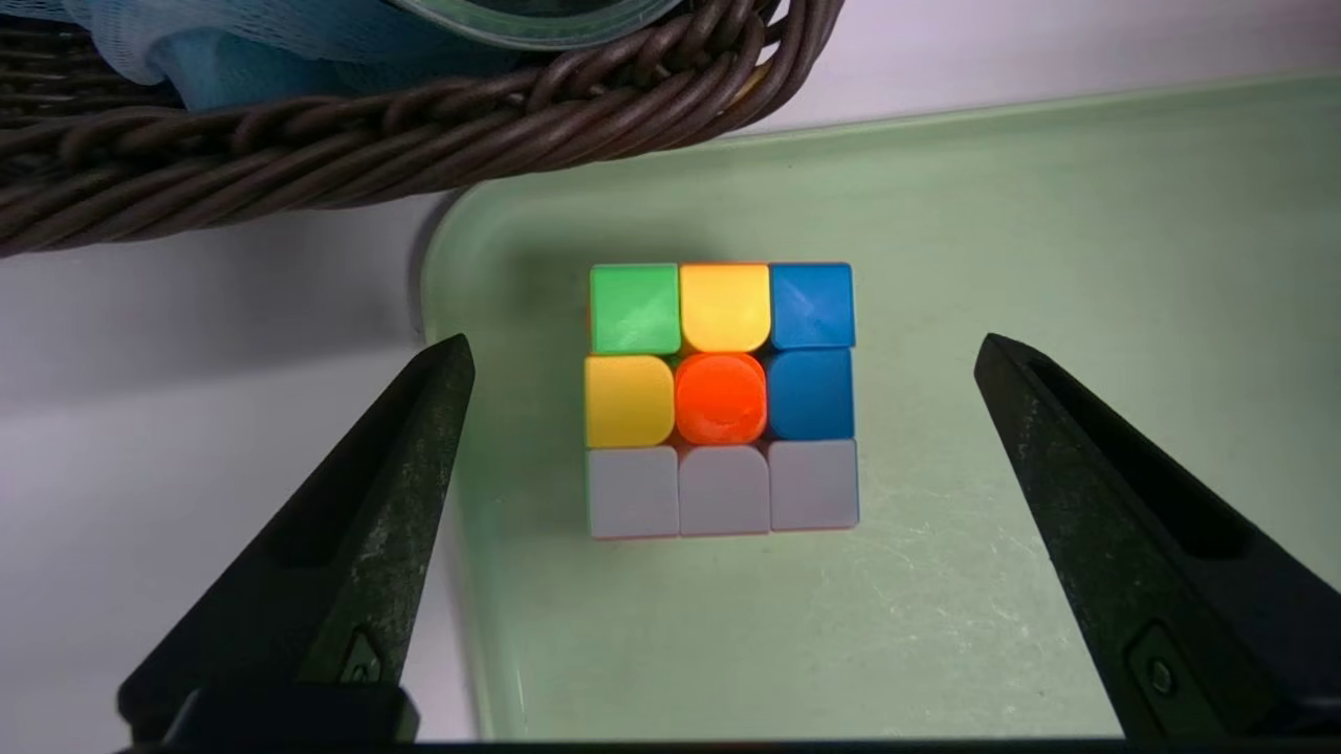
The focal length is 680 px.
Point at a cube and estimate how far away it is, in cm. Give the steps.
Pixel: (722, 398)
Edge pixels: (675, 399), (767, 399)
Size in pixels = 767 - 675 = 92 px
Real size: about 1.9 cm
Depth = focal length * real size / size in pixels = 680 * 1.9 / 92 = 14.0 cm
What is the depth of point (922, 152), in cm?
20.4
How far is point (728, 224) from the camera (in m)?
0.199
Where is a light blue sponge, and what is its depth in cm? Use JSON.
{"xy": [211, 52], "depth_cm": 12.3}
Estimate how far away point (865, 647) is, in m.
0.195
